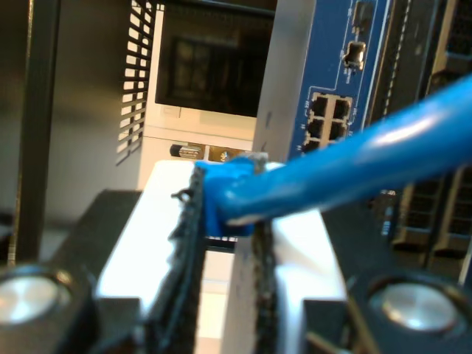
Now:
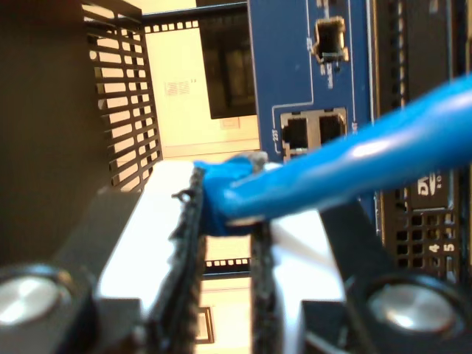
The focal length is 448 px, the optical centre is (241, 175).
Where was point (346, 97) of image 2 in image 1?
[354, 91]
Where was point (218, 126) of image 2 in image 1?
[159, 112]
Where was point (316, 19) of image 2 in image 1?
[350, 40]
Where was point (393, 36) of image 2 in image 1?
[392, 61]
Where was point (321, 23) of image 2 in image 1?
[352, 43]
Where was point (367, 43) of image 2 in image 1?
[375, 62]
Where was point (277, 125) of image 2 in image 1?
[310, 98]
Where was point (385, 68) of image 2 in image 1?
[383, 79]
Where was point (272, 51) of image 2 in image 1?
[319, 52]
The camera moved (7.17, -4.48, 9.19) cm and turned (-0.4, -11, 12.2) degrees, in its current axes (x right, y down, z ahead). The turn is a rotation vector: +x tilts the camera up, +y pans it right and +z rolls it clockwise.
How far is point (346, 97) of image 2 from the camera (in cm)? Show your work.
Match in image 1: (354, 91)
Lens distortion: small
With the camera's turn undone = (354, 91) rotated by (0.4, 11, -12.2) degrees = (428, 49)
Parallax in x = 428 - 346 = 82 px
Pixels from centre = 428 - 241 = 187 px
Depth = (focal length * move right - pixels from centre * move ahead) / parallax = (448 * 7.17 - 187 * 9.19) / 82 = (3212.16 - 1718.53) / 82 = 1493.63 / 82 = 18.2 cm
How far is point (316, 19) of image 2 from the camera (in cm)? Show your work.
Match in image 1: (350, 40)
Lens distortion: small
With the camera's turn undone = (350, 40) rotated by (0.4, 11, -12.2) degrees = (412, -3)
Parallax in x = 412 - 316 = 96 px
Pixels from centre = 412 - 241 = 171 px
Depth = (focal length * move right - pixels from centre * move ahead) / parallax = (448 * 7.17 - 171 * 9.19) / 96 = (3212.16 - 1571.49) / 96 = 1640.67 / 96 = 17.1 cm
